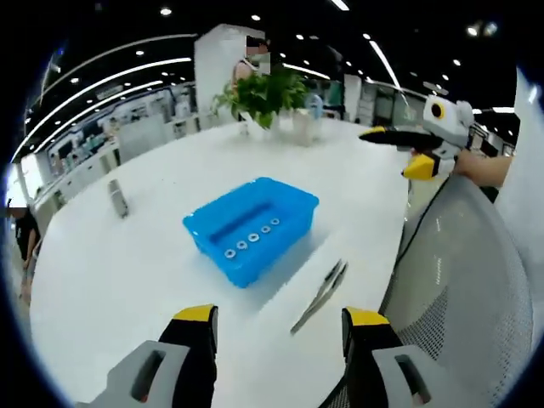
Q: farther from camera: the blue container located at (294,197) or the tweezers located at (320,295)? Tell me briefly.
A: Probably the blue container.
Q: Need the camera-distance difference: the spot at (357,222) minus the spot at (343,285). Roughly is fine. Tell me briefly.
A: 0.10 meters behind.
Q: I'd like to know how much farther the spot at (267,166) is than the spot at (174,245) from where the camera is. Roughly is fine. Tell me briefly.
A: Around 0.23 meters deeper.
